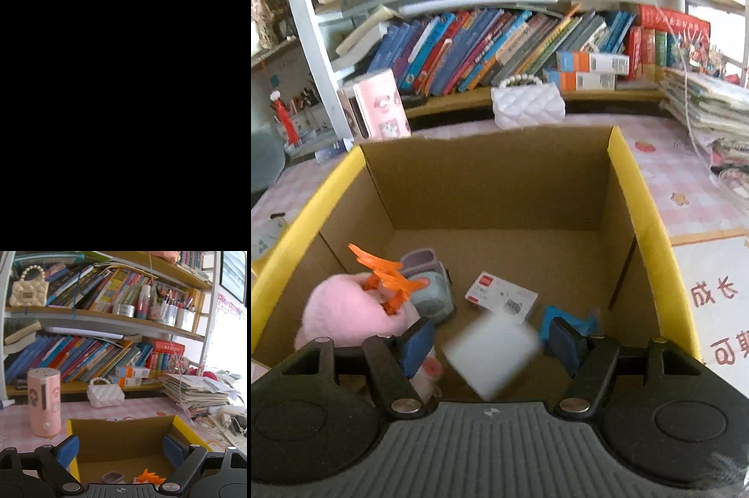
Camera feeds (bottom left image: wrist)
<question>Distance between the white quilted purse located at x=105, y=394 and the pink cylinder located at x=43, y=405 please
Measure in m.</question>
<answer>Roughly 0.266 m</answer>
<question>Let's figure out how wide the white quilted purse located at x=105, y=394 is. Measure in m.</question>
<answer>Roughly 0.129 m</answer>
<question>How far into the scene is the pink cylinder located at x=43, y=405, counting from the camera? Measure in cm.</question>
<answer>Roughly 36.3 cm</answer>
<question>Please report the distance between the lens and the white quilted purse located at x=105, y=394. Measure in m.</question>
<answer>Roughly 0.597 m</answer>
